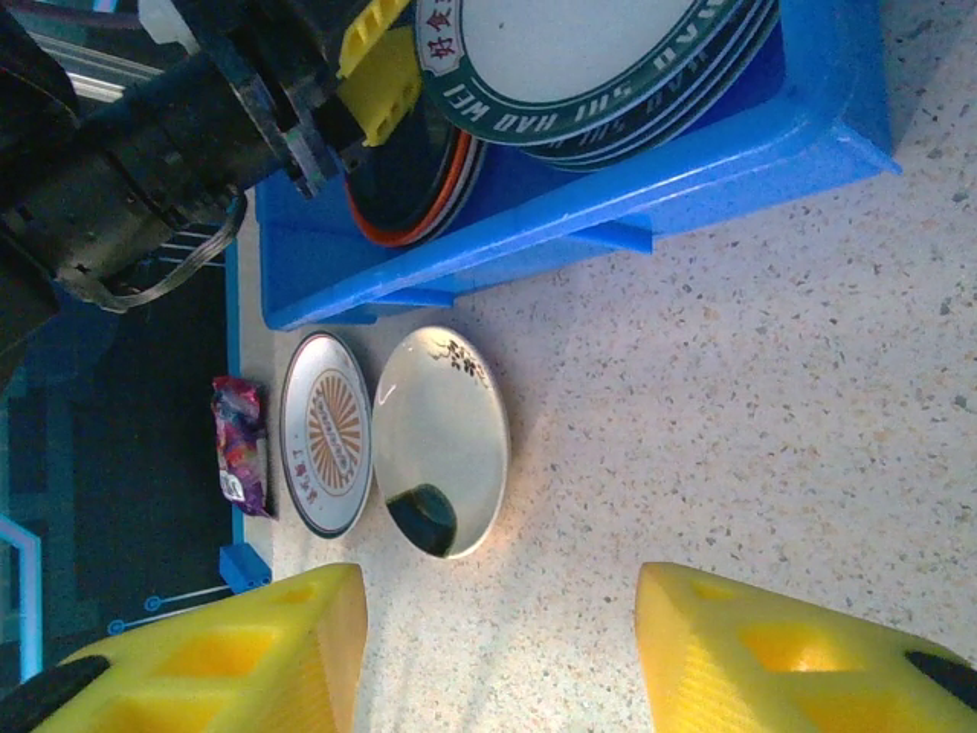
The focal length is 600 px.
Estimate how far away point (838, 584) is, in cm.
22.4
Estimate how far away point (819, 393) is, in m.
0.229
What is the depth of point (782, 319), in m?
0.240
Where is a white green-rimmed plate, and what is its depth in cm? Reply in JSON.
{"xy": [524, 72], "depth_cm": 25.9}
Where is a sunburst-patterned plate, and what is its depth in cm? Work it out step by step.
Pixel: (327, 461)
Edge pixels: (322, 333), (329, 536)
Apparent size = sqrt((329 - 322)^2 + (536 - 333)^2) = 203 px
Physical size: about 17.5 cm
Distance = focal length * physical size / apparent size = 600 * 17.5 / 203 = 51.7 cm
